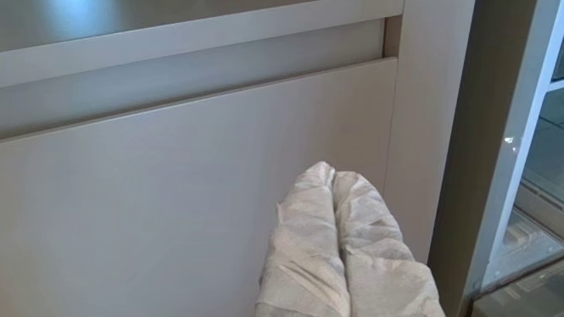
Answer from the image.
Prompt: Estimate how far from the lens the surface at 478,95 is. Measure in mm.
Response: 489 millimeters

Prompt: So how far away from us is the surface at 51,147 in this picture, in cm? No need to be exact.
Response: 32 centimeters

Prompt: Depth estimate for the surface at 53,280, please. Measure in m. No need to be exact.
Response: 0.36 meters

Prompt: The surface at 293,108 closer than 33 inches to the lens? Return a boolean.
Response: true

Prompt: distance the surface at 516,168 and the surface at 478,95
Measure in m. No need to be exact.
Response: 0.09 meters

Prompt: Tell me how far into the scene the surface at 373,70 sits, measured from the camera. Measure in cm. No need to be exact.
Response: 41 centimeters

